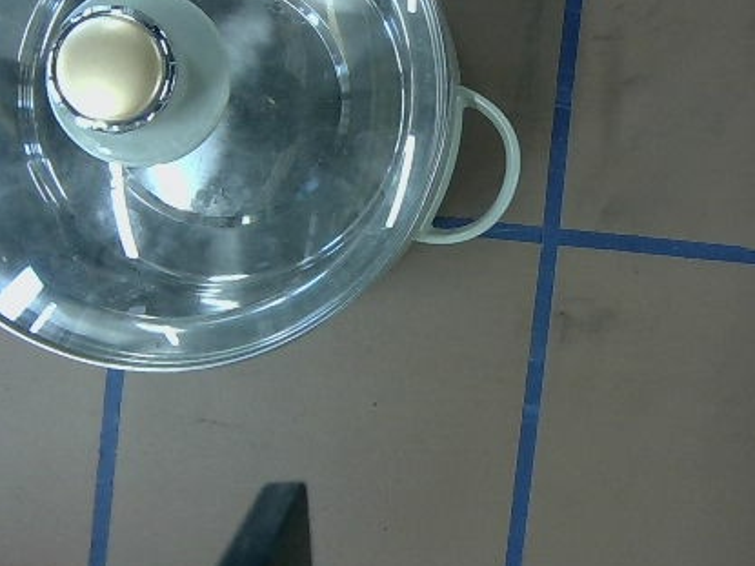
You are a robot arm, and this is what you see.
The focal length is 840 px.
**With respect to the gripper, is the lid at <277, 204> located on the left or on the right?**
Left

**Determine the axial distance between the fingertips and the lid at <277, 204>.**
10.3 in

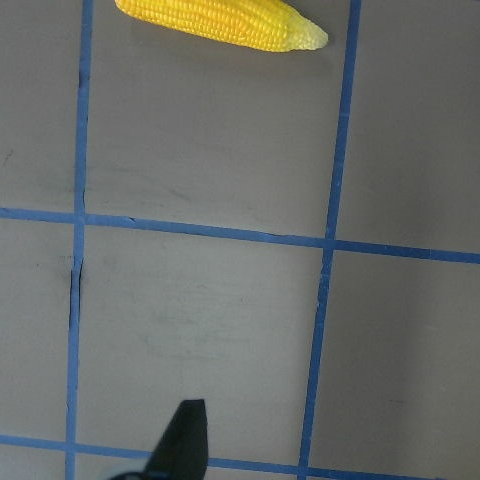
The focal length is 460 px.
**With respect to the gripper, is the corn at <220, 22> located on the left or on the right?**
Left

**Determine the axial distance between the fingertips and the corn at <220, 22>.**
9.5 in

